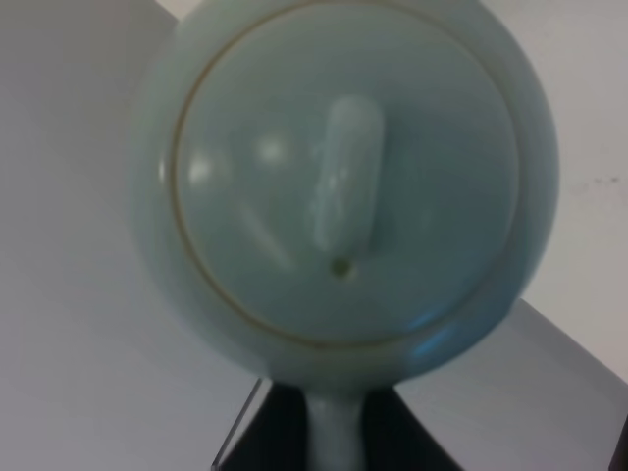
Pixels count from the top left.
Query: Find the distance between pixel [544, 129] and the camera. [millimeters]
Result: about 225 mm
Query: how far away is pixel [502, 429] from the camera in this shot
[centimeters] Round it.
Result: about 40 cm
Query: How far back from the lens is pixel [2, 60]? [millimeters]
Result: about 292 mm
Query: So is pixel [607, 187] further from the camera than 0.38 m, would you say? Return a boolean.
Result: false
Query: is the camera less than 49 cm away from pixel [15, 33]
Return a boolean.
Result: true
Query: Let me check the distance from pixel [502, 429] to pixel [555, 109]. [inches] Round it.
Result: about 10 in
